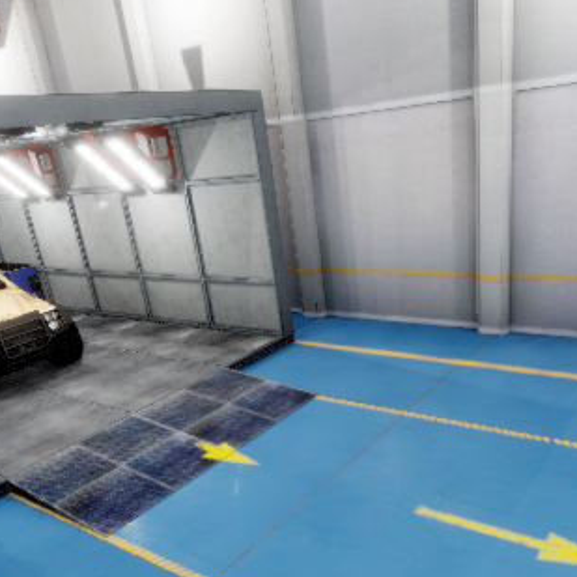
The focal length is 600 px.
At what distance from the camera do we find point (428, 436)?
292 inches

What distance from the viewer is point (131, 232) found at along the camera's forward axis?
13.7 meters

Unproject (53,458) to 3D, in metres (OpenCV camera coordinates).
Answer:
(-3.11, 2.30, 7.81)

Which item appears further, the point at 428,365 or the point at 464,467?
the point at 428,365

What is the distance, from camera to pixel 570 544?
5.07 meters

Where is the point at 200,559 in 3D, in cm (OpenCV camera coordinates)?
(-87, 270, 560)

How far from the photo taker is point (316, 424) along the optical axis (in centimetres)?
817

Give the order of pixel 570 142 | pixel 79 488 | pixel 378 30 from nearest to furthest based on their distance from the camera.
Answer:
pixel 79 488
pixel 570 142
pixel 378 30

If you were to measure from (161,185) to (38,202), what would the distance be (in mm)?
4876

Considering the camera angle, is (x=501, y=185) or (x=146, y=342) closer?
(x=501, y=185)

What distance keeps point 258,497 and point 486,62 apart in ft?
24.8

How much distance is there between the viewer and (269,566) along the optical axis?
17.5ft

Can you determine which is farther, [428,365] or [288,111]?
[288,111]

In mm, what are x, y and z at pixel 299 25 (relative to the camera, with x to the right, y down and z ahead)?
(253, -4738, 12118)

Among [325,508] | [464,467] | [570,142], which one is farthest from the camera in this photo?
[570,142]

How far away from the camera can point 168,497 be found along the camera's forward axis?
6813mm

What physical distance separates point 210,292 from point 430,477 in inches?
286

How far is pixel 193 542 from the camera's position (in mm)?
5891

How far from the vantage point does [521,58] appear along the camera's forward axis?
9789 mm

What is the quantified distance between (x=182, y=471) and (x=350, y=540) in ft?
8.62

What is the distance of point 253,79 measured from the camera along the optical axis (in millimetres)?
13091

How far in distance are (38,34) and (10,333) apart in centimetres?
986

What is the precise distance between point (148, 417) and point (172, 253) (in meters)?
5.04
